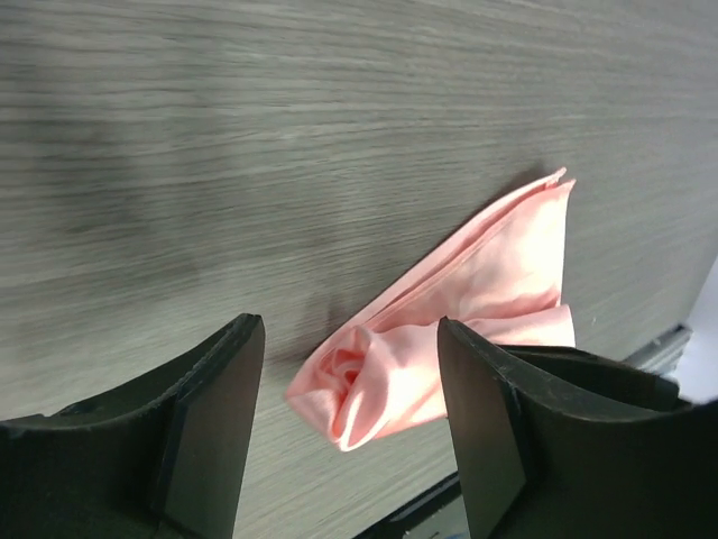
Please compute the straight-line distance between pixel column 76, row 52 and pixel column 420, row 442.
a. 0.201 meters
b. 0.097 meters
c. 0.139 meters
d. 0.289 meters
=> d
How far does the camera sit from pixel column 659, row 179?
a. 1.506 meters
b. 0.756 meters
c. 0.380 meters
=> c
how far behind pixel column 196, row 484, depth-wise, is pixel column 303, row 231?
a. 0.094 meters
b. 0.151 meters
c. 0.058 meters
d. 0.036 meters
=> a
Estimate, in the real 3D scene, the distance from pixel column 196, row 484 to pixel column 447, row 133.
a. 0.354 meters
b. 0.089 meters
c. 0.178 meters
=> c
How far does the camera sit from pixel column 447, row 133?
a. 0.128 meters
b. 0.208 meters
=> b
